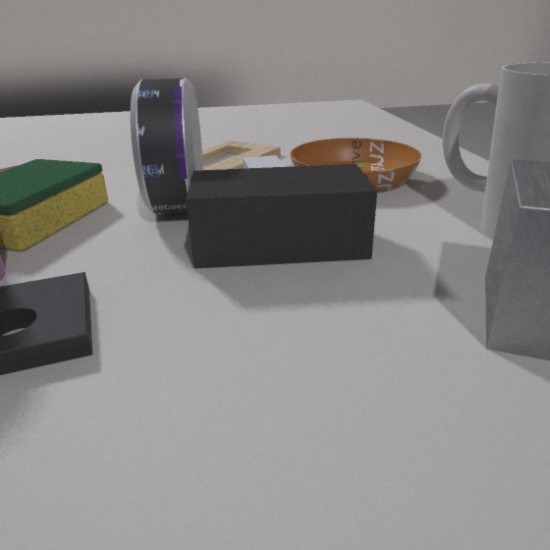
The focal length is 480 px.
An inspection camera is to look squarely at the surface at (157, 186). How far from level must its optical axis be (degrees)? 17
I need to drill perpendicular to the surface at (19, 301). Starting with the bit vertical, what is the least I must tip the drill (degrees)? 0
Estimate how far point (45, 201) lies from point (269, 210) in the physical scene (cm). 14.5
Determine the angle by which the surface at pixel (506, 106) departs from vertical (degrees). 3
